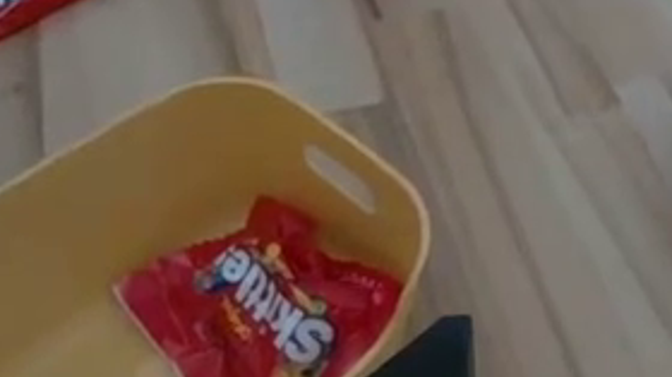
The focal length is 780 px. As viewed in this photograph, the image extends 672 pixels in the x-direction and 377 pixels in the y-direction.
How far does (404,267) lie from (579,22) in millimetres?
179

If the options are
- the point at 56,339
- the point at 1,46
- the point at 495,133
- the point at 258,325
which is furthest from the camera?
the point at 1,46

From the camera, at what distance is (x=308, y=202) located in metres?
0.272

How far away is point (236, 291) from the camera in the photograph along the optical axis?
0.857 ft

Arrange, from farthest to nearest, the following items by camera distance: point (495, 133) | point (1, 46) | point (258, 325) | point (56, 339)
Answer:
1. point (1, 46)
2. point (495, 133)
3. point (56, 339)
4. point (258, 325)

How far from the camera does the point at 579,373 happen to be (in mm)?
246

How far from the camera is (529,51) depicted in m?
0.346

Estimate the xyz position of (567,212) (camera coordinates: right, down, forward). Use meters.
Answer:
(0.088, 0.009, 0.287)

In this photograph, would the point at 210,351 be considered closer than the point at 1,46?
Yes

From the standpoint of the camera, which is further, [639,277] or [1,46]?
[1,46]

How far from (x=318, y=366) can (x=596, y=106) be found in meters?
0.166

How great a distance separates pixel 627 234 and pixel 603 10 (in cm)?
13.2

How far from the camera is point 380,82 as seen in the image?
0.341 metres

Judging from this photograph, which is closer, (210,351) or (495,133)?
(210,351)

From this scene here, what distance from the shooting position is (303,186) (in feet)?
0.885

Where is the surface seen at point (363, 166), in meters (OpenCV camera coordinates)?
(0.009, -0.006, 0.241)

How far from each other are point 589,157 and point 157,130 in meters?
0.161

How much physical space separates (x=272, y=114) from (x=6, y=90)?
148 mm

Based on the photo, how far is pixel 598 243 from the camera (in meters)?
0.277

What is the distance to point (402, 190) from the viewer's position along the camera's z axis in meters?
0.229

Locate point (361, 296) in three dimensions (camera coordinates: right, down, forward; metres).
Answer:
(0.009, 0.034, 0.248)

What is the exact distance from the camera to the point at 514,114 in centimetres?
32.3

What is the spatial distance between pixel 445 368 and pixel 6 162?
281 millimetres
